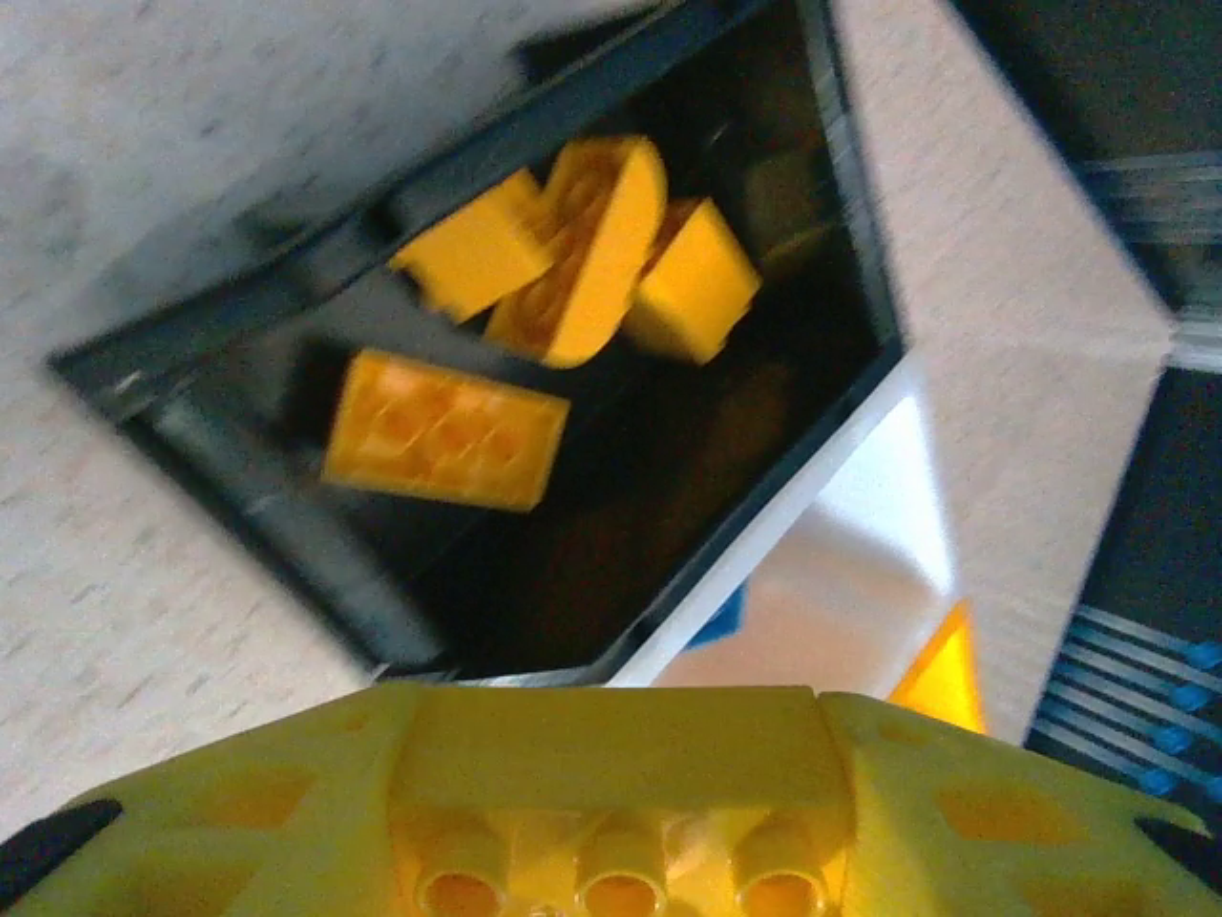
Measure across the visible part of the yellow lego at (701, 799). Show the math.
Actual size: about 9.3 cm
Edges: (81, 799), (1146, 799)
Size in the image = 1146 - 81 = 1065 px
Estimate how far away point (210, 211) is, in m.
0.173
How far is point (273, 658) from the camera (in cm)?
20.9
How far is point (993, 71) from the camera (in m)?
0.358
